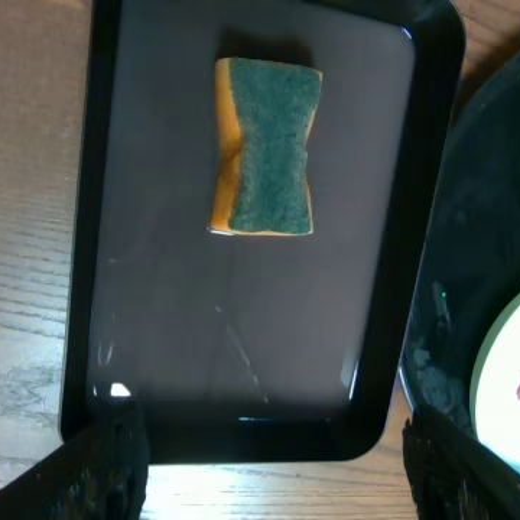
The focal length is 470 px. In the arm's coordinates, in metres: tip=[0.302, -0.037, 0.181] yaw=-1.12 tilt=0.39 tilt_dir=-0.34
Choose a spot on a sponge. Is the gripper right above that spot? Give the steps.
Sponge: pixel (266, 148)
Going straight down, the gripper lands at: (185, 259)
Offset right in the picture ≈ 0.042 m
Offset up in the picture ≈ 0.063 m
Picture right, in the arm's axes = (cos(yaw), sin(yaw)) = (cos(-1.12), sin(-1.12)) = (0.436, -0.900)
Picture up, in the arm's axes = (-sin(yaw), cos(yaw)) = (0.900, 0.436)
Move = offset right × picture right + offset up × picture up = 0.042 × (0.436, -0.900) + 0.063 × (0.900, 0.436) = (0.075, -0.010) m
Target = tip + move = (0.302, -0.037) + (0.075, -0.010) = (0.377, -0.047) m
Distance to move = √(0.075² + (-0.010)²) = 0.076 m
Lined up (within 0.02 m)? 0.076 ≥ 0.02, so no
